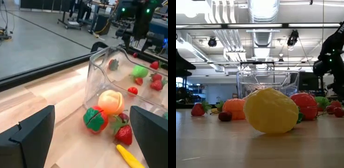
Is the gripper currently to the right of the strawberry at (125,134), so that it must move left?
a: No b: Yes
a
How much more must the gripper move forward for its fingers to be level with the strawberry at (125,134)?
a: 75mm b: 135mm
b
